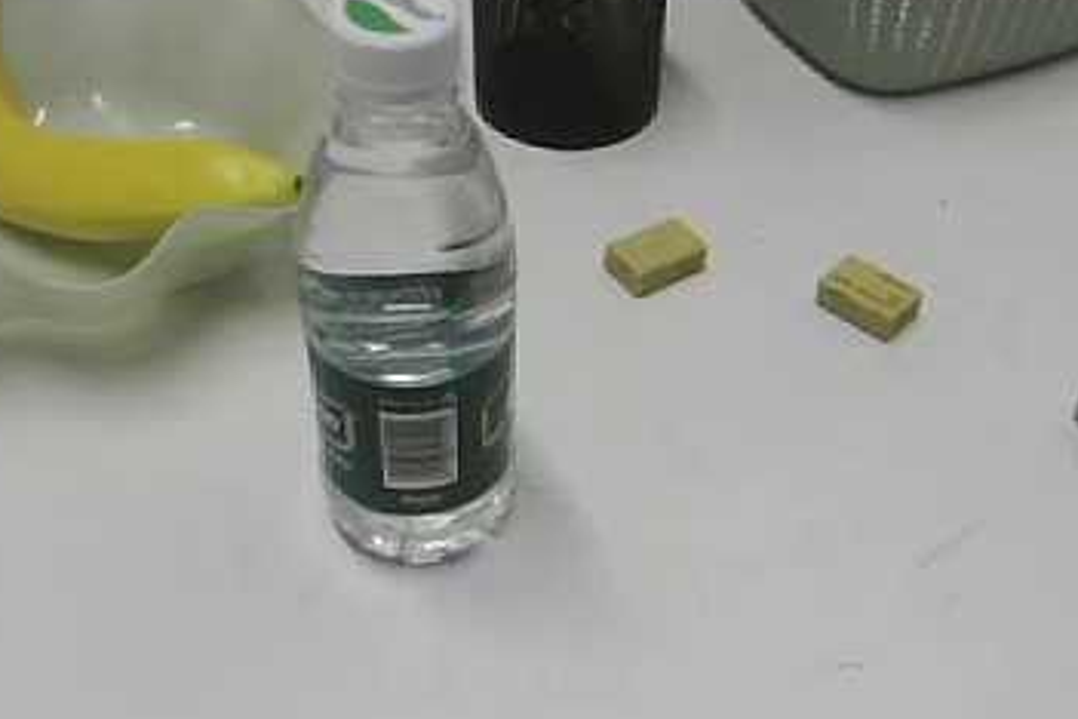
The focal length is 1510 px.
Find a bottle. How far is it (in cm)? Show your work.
Position in the image: (403, 253)
Opposite edges: (302, 273), (514, 273)
Apparent size = 514 − 302 = 212 px
Real size ≈ 5.3 cm
Distance = focal length × real size / apparent size = 1510 × 5.3 / 212 = 37.8 cm
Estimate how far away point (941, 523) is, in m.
0.471
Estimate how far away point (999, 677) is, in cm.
43.2
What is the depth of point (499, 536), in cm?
45.9
